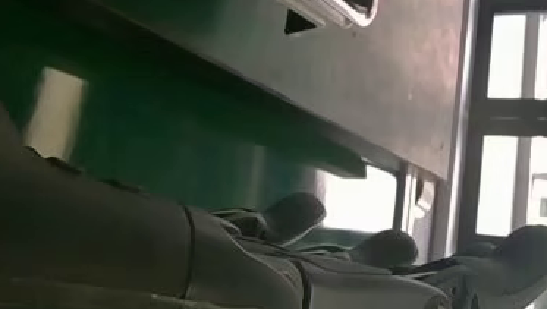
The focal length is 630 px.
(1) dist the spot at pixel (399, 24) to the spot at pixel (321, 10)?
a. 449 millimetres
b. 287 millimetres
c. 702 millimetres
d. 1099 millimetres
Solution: b
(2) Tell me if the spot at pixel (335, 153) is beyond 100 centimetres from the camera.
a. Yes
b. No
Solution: b
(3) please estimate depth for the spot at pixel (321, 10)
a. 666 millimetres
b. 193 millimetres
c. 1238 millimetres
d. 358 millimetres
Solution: d
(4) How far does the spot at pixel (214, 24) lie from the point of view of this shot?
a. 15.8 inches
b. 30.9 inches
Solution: a
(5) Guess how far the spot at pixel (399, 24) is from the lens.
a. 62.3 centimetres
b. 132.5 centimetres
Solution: a
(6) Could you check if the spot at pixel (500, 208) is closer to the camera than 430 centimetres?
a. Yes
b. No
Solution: a
